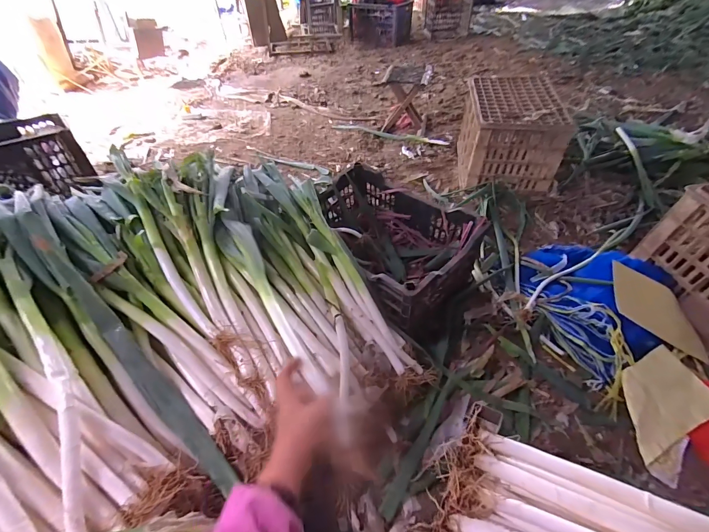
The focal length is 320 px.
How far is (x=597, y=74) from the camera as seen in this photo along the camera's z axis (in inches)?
83.38

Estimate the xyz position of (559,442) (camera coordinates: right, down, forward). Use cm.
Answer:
(45.6, 39.2, 72.2)

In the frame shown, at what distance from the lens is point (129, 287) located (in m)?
0.639

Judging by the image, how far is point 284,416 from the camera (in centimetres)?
43.9

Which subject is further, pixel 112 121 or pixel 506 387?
pixel 112 121

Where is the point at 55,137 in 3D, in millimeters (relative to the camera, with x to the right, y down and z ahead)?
(-1128, -486, 1224)

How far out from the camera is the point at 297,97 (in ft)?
7.079

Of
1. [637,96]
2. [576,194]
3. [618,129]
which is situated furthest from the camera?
[637,96]

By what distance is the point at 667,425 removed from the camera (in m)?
0.710

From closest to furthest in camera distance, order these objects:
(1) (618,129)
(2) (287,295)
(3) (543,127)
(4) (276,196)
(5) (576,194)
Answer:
(2) (287,295) → (4) (276,196) → (3) (543,127) → (5) (576,194) → (1) (618,129)

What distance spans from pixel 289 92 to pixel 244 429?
2219 millimetres

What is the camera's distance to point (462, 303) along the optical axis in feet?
3.152

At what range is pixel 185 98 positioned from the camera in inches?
85.67

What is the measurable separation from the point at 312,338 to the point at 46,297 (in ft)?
1.549

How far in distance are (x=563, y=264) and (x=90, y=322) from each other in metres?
1.219

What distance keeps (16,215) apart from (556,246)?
4.604 feet

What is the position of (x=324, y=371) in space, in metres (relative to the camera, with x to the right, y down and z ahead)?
(-0.063, 0.222, 0.679)

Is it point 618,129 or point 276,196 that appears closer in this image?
point 276,196

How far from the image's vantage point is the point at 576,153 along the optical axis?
58.45 inches

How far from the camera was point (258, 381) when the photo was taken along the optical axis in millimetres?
598

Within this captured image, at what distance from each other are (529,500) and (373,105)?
2.027 meters

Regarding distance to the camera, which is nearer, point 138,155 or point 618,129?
point 618,129

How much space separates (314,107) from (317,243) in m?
1.590
